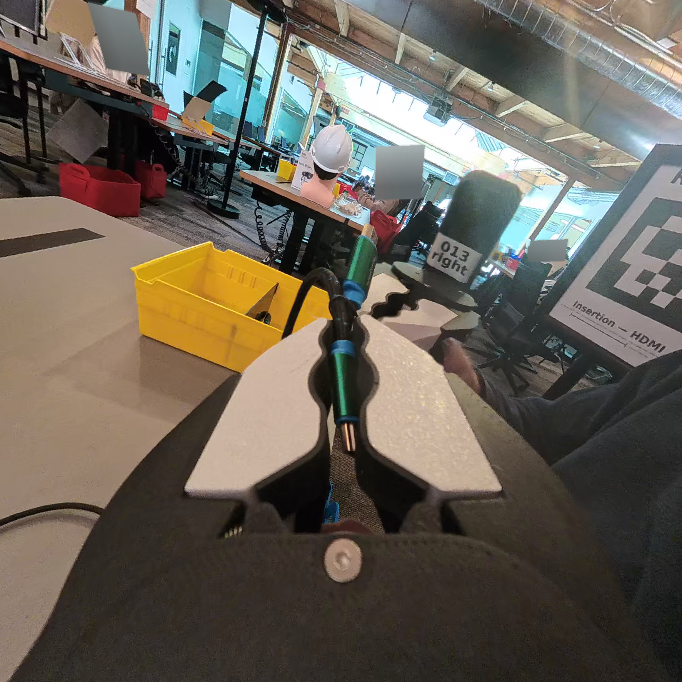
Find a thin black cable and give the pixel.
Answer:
[35, 511]

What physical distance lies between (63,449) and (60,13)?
2.800 m

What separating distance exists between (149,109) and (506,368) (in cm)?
352.6

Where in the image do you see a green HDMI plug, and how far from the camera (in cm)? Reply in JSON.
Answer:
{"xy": [342, 384], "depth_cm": 11.6}

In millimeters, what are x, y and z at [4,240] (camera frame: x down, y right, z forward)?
(-167, -558, 522)

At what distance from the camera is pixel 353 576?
1.89 inches

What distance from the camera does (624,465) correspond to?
0.270 m

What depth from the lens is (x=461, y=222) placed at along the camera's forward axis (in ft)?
0.776

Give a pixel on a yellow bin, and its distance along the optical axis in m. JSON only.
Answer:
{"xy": [199, 307], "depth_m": 0.413}

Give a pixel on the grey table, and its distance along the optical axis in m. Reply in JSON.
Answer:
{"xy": [55, 376], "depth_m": 0.352}

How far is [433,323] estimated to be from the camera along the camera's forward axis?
0.601ft

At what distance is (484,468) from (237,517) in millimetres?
52

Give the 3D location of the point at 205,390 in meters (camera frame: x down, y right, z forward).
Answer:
(0.066, -0.182, 0.419)

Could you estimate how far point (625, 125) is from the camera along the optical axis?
3486 mm

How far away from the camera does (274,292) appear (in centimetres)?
60.1

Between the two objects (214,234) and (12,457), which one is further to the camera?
(214,234)

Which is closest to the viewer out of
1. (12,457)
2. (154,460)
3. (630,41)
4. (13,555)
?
(154,460)

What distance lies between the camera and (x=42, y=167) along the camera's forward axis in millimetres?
2620

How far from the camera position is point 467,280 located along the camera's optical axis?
0.260m

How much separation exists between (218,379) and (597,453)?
45.1cm
